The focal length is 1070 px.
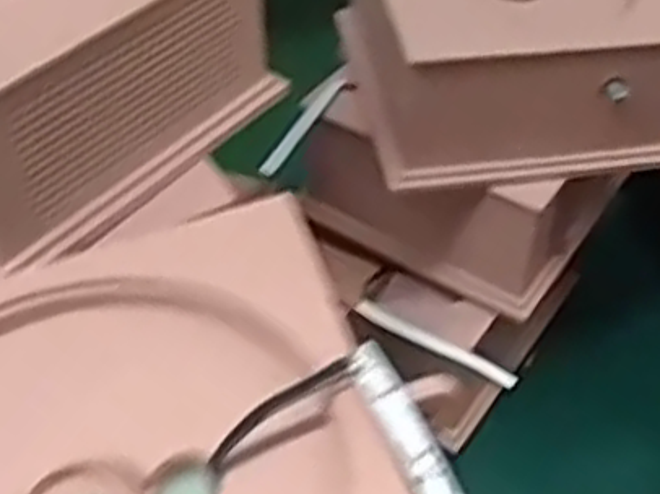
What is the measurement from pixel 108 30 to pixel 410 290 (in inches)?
7.74

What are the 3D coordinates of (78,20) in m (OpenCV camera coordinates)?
(-0.063, -0.057, 0.272)

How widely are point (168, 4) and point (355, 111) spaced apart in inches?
5.21

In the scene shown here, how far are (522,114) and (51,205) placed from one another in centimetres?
16.7

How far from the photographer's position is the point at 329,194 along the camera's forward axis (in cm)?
43.6

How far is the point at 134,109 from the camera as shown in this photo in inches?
11.56

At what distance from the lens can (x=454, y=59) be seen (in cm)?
33.6

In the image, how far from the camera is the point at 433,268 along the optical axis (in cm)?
42.0

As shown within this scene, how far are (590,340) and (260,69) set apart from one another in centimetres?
21.8

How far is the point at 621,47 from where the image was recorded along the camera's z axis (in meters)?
0.347

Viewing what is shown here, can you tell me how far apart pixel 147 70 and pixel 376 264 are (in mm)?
170

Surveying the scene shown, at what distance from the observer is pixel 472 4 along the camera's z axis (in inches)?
14.63

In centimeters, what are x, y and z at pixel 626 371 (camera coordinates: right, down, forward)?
(12.8, 5.3, 46.0)

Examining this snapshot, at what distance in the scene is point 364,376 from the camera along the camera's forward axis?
18.9cm

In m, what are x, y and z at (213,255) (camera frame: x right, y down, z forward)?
(-0.022, 0.001, 0.213)

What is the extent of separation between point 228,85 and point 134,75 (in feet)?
0.118

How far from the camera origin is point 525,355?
18.39 inches

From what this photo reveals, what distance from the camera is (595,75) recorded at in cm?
35.5
